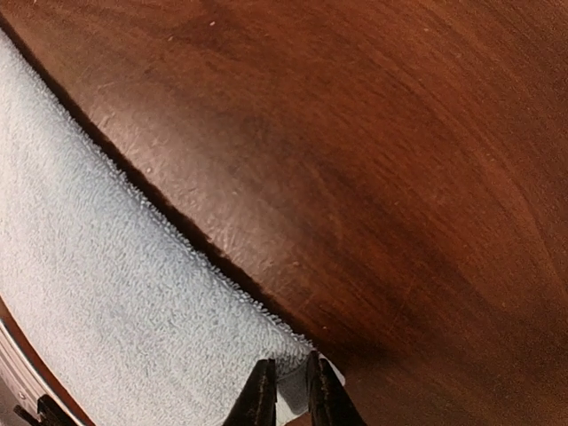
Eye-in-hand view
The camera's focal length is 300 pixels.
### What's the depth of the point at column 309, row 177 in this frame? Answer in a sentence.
It's 8.6 centimeters away.

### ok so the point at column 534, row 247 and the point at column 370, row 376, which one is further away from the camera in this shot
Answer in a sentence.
The farther one is the point at column 370, row 376.

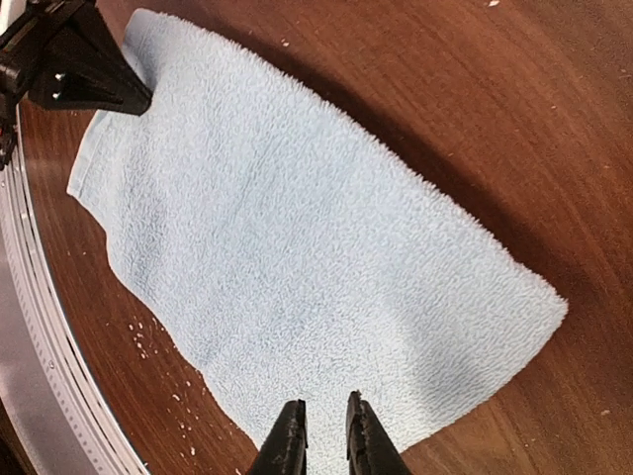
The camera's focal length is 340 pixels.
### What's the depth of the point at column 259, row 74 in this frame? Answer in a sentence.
It's 15.1 centimeters away.

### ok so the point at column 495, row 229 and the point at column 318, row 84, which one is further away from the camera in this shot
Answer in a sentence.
The farther one is the point at column 318, row 84.

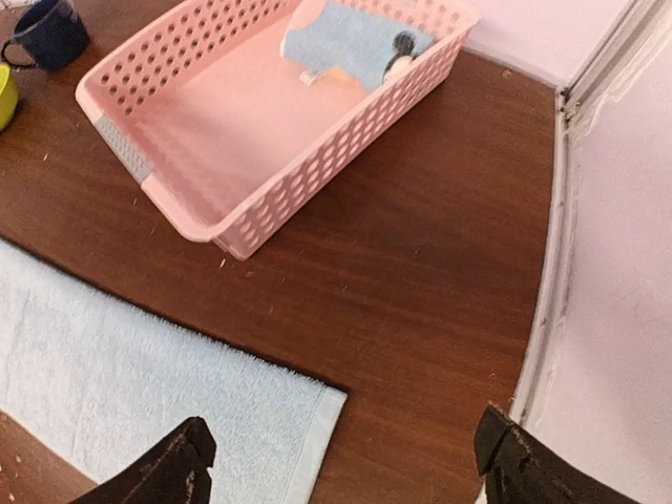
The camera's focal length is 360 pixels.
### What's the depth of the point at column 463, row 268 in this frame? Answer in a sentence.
It's 26.8 centimeters away.

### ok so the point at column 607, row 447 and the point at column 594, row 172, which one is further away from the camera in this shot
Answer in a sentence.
The farther one is the point at column 594, row 172.

